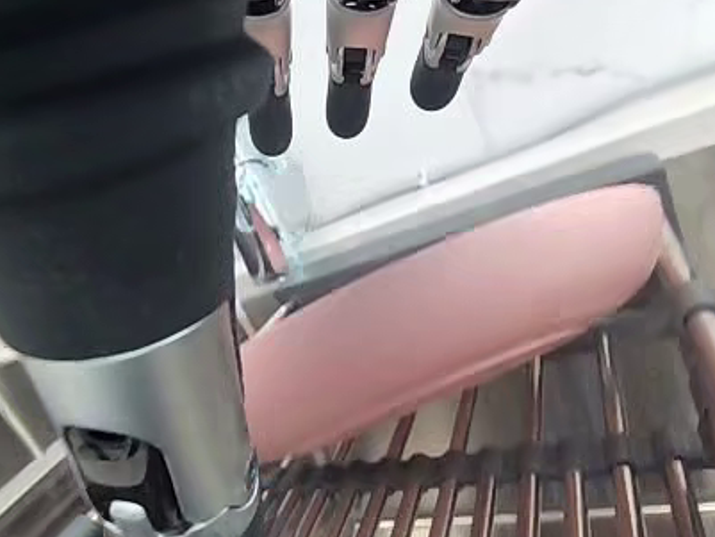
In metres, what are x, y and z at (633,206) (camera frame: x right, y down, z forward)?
(0.086, -0.019, 0.187)

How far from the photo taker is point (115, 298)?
0.175ft

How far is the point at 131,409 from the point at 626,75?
0.41 meters

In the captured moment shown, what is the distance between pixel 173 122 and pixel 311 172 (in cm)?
42.0

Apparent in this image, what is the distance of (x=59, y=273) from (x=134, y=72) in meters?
0.02

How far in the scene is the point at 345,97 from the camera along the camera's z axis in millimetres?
179

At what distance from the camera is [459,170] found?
43.1 centimetres

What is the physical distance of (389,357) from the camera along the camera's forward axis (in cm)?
17.1

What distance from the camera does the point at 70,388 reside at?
0.06 metres

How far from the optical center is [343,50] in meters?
0.16

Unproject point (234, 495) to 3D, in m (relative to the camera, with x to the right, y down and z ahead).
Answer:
(-0.017, 0.031, 0.070)

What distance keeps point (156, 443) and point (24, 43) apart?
44mm

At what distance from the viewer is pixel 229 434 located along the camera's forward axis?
0.225 feet

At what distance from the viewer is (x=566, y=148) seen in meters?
0.39

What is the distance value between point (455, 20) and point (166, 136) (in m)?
0.11

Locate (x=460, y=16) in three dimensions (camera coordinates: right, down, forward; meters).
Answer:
(0.023, -0.058, 0.138)

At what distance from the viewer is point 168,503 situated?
65 millimetres
